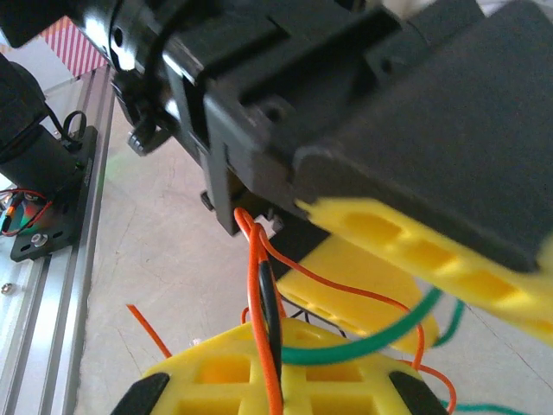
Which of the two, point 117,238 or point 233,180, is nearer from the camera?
point 233,180

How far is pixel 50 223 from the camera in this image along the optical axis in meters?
0.337

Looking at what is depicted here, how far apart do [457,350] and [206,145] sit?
17.8cm

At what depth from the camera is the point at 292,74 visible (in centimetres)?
6.3

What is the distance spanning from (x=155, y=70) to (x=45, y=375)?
24.5cm

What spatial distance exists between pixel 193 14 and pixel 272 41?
46 mm

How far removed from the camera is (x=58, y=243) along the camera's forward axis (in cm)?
31.8

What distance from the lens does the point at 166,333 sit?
0.236 m

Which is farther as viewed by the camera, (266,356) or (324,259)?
(324,259)

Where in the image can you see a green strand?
(332, 354)

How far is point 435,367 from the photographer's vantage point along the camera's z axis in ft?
0.586

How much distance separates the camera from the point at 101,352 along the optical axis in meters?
0.241

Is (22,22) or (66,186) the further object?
(66,186)

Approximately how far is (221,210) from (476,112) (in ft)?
0.232

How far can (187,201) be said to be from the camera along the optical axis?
0.315 meters

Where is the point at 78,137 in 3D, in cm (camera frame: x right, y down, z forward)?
(-24.7, -9.1, 42.9)

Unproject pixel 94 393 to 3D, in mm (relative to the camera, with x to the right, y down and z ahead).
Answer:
(-118, 123, 223)

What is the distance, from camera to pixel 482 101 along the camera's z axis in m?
0.054
